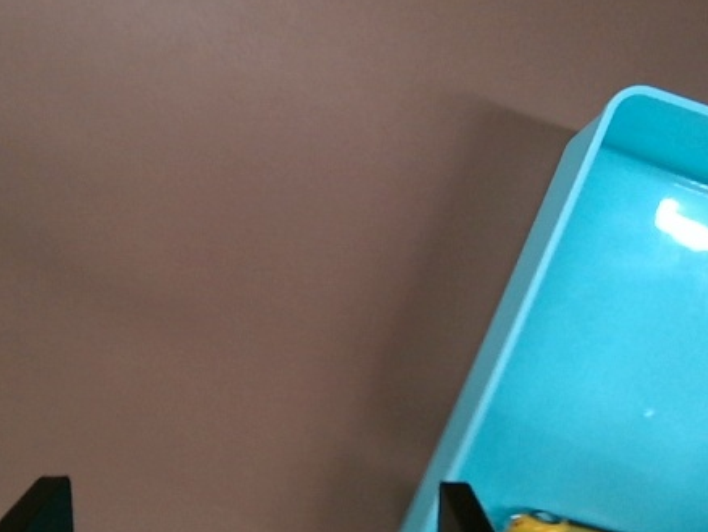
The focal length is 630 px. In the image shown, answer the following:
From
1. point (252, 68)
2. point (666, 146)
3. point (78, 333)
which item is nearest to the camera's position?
point (666, 146)

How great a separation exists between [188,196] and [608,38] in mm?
280

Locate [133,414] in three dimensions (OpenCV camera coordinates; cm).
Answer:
(-15.8, 10.6, 43.3)

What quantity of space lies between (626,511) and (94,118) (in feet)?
1.430

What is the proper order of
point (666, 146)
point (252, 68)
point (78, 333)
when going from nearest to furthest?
point (666, 146)
point (252, 68)
point (78, 333)

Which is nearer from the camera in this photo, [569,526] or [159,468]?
[569,526]

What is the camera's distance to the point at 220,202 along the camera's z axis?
0.414 metres

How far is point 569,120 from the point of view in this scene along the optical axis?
0.394 m

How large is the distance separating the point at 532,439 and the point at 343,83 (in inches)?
10.20

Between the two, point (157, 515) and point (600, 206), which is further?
point (157, 515)

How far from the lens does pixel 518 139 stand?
39.7 cm

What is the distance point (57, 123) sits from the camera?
0.417m

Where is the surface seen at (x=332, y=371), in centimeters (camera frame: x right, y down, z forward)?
(-1.5, 7.0, 41.9)

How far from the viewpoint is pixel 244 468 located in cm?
43.1

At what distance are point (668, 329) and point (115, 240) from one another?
36.3cm

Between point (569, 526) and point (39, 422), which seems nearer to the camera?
point (569, 526)

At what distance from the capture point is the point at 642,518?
41.2 centimetres

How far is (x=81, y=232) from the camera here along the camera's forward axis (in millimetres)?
423

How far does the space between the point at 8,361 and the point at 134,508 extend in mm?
142

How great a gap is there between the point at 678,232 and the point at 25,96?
0.436 metres

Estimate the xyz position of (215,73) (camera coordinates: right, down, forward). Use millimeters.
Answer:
(-92, -127, 406)

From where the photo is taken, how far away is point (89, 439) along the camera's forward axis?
0.438 meters

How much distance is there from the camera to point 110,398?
43.3 centimetres
